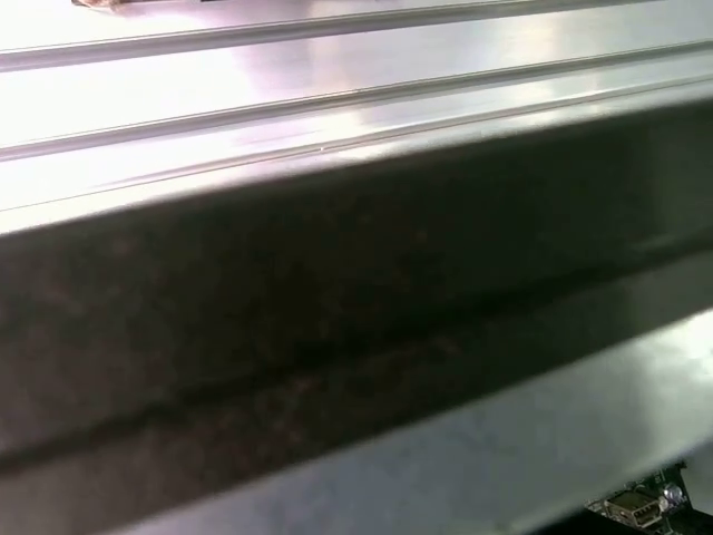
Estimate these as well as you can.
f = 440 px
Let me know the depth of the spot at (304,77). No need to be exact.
21 cm
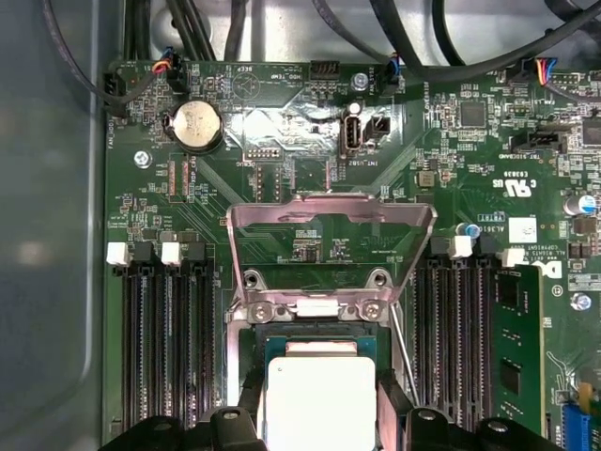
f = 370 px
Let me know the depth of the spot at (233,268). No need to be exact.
16 cm
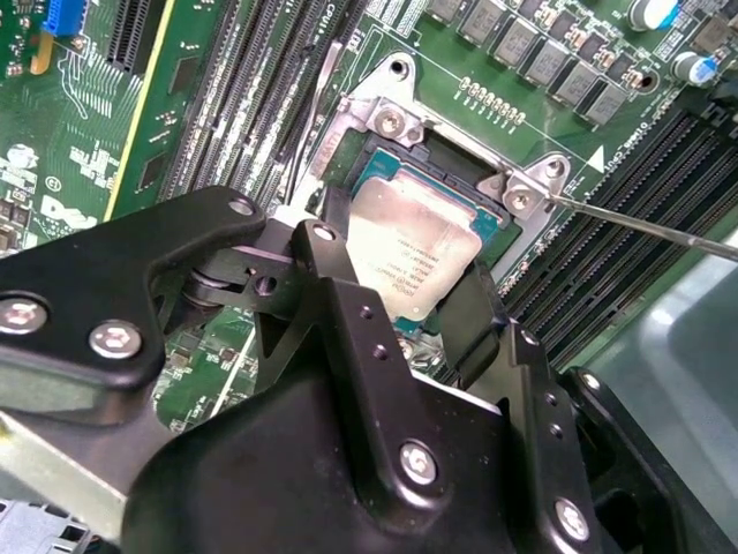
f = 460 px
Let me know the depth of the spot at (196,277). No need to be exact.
10 cm
